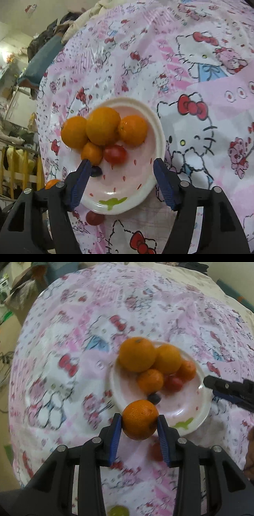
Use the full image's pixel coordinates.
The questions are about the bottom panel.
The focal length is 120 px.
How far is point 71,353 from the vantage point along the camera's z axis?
0.203m

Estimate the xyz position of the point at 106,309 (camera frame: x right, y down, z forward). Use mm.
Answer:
(-65, -226, 288)

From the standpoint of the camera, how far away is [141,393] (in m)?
0.209

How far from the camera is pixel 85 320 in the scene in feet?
0.830

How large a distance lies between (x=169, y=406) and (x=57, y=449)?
19.1 cm

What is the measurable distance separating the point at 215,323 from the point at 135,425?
47.7cm

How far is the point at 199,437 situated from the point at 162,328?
0.848 feet

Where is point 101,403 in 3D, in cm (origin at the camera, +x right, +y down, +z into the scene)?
(-4.0, 2.3, 18.7)

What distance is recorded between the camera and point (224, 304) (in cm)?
47.6

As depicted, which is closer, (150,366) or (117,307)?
(150,366)

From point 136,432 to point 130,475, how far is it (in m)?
0.100

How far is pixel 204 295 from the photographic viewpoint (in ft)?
1.115

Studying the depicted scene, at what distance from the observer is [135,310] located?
0.970 ft

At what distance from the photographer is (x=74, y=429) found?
0.164 meters

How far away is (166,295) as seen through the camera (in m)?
0.330

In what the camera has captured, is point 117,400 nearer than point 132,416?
No

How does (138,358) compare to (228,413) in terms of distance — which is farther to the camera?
(228,413)
